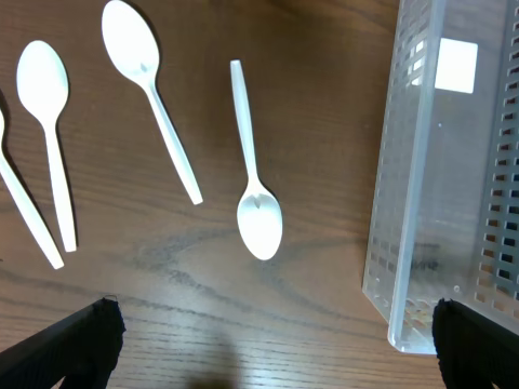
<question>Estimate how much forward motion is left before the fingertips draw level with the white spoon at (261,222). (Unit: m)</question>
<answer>0.188</answer>
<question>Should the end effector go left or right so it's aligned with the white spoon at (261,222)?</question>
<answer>left</answer>
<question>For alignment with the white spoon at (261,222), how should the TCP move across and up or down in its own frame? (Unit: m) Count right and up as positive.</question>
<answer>-0.011, -0.080</answer>
